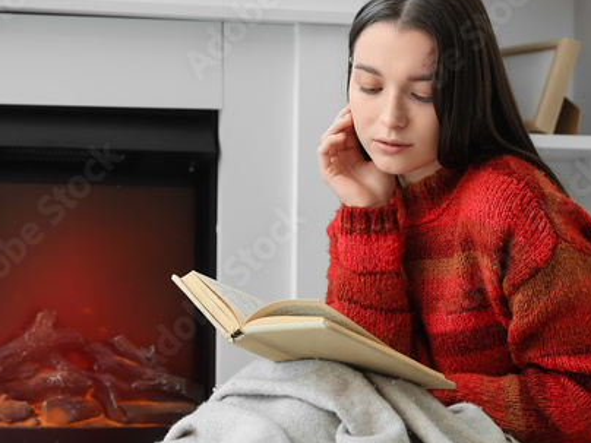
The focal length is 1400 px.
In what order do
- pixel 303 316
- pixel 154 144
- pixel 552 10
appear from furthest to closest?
pixel 552 10
pixel 154 144
pixel 303 316

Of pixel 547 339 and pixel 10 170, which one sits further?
pixel 10 170

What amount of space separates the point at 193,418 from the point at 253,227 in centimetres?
74

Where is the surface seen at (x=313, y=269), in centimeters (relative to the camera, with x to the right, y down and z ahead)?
(3, 8, 224)

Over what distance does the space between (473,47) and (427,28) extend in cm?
6

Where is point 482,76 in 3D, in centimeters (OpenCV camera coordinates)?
(22, -17, 163)

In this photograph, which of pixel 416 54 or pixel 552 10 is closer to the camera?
pixel 416 54

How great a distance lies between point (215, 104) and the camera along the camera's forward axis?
225 centimetres

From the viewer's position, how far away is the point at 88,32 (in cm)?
222

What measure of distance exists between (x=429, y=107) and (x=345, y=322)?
1.10 feet

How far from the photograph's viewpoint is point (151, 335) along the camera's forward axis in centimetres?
231

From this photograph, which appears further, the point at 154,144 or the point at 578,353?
the point at 154,144

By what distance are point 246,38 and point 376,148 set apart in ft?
2.26

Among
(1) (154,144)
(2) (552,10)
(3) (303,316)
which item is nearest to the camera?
(3) (303,316)

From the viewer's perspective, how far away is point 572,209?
1.57 m

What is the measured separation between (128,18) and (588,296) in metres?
1.01

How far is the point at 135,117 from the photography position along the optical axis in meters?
2.24

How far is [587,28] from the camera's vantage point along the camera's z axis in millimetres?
2696

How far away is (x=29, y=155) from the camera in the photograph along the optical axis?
222 centimetres

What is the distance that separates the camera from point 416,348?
1.68 m

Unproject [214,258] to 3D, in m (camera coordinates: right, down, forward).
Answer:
(-0.13, 0.06, 2.26)

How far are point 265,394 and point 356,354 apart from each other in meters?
0.13

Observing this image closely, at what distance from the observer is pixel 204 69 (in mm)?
2251
